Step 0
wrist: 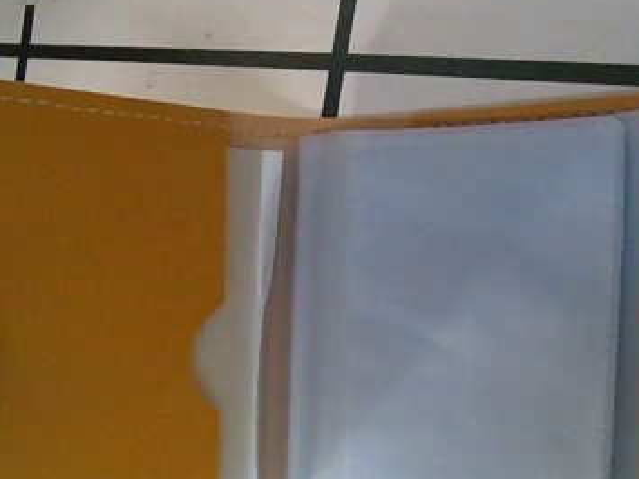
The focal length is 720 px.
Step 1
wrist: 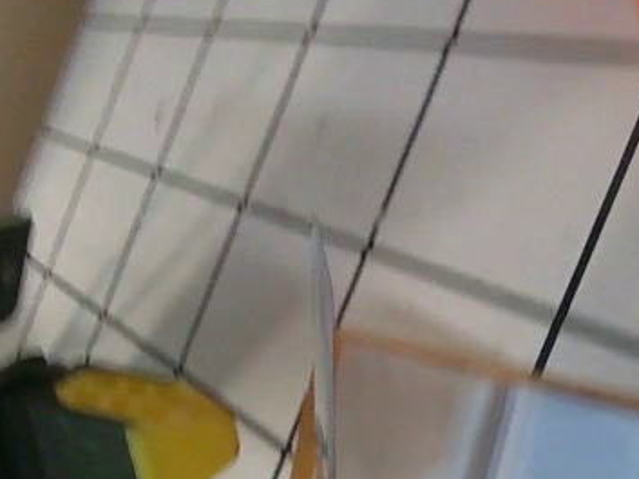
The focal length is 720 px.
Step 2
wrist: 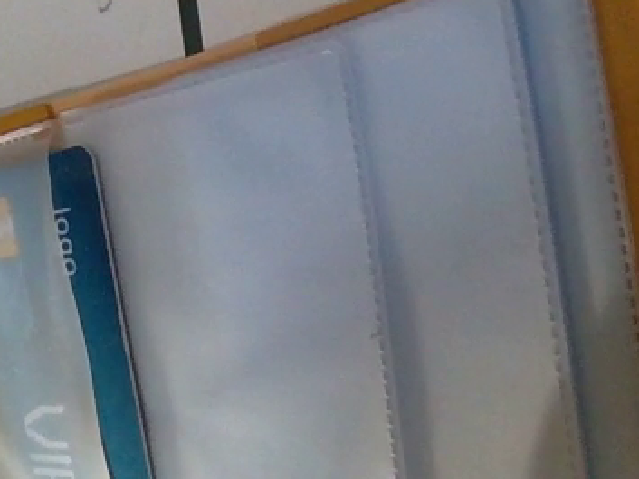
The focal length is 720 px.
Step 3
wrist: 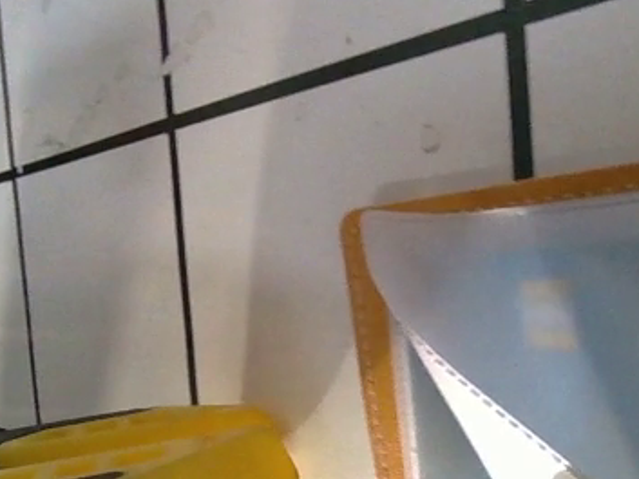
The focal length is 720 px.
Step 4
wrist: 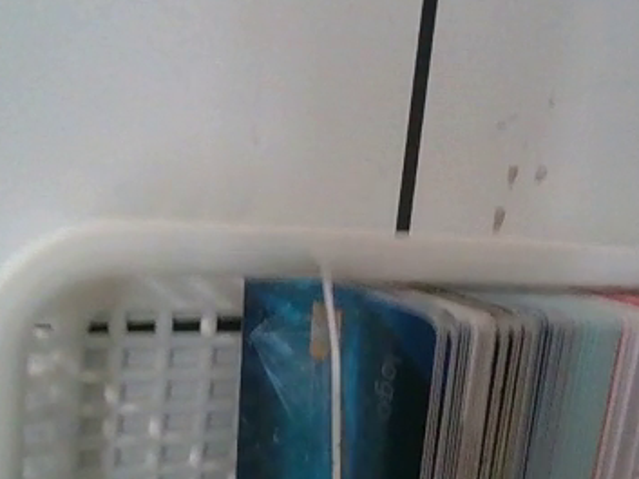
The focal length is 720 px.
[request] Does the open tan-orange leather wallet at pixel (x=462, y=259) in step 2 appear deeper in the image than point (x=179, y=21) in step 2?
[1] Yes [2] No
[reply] 2
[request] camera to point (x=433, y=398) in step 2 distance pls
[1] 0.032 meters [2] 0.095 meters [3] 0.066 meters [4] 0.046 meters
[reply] 2
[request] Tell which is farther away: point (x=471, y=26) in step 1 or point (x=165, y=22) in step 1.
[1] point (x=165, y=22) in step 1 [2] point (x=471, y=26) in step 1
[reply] 1
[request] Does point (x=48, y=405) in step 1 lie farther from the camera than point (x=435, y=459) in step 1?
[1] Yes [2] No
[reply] 2
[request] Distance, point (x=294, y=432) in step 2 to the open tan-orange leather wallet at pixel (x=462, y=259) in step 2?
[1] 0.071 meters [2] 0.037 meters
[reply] 2
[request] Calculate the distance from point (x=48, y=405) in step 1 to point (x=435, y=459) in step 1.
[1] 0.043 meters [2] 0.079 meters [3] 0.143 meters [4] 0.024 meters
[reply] 3
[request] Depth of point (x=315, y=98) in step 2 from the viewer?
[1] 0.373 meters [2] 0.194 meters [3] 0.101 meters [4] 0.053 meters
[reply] 3
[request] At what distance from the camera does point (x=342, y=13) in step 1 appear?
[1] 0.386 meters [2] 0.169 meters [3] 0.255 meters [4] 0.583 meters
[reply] 1
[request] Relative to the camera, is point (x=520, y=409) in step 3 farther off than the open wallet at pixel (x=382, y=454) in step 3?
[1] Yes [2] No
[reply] 2
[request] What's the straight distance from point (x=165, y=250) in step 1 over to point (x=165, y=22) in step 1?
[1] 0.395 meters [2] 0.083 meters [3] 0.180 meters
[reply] 3
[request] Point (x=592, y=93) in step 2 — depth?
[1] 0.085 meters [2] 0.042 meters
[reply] 1
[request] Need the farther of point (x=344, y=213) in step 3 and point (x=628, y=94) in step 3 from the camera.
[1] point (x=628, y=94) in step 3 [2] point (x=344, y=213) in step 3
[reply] 2
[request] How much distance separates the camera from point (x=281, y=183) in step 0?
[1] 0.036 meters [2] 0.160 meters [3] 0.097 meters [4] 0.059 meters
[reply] 2
